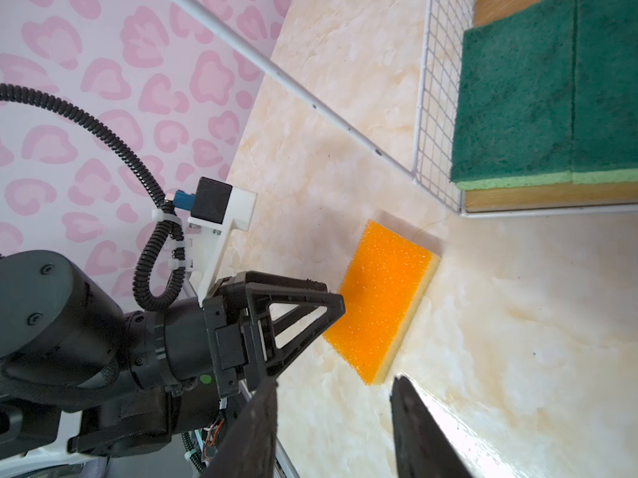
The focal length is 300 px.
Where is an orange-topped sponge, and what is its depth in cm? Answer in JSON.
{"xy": [392, 268], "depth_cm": 25.1}
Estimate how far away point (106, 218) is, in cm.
53.9
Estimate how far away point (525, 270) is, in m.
0.20
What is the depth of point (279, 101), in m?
0.48
